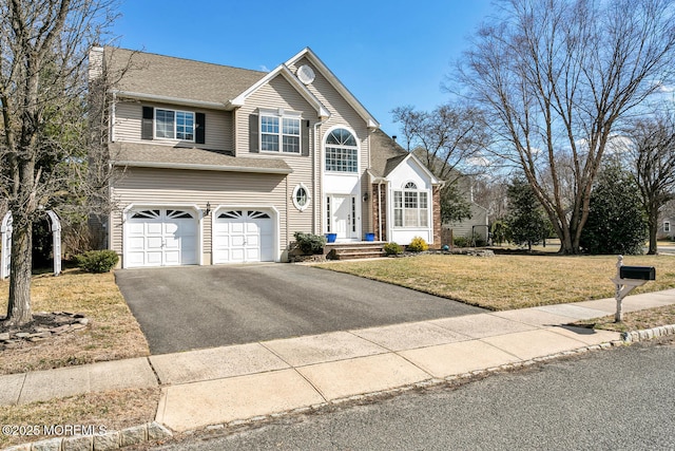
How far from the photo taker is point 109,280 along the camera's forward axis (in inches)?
500

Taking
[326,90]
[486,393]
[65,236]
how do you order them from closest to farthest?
1. [486,393]
2. [65,236]
3. [326,90]

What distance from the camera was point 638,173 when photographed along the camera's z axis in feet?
88.1

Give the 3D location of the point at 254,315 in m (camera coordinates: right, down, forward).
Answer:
(-1.63, 1.76, 8.38)

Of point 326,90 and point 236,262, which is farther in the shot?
point 326,90

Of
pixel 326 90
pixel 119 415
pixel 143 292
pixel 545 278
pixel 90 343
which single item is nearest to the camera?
pixel 119 415

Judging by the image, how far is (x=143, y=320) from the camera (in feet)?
25.8

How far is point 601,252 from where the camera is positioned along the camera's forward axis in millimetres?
25375

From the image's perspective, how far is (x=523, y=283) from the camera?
12.0m

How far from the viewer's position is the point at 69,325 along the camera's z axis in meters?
6.88

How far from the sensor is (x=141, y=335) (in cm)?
681

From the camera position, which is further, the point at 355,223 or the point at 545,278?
the point at 355,223

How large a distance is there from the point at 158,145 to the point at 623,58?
79.3 ft

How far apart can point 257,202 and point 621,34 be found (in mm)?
21329

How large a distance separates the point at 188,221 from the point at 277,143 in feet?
17.4

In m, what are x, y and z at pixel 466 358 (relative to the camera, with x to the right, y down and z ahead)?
(1.78, 1.83, 5.86)

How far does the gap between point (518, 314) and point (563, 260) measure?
45.0 feet

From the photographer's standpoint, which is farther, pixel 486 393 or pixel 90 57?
pixel 90 57

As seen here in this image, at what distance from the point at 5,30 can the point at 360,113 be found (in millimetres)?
16781

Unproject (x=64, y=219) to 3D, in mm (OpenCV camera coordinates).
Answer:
(-8978, -208, 14016)

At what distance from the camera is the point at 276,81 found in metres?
19.3

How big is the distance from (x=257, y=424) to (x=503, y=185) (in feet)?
103

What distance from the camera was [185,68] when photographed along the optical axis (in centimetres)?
2103
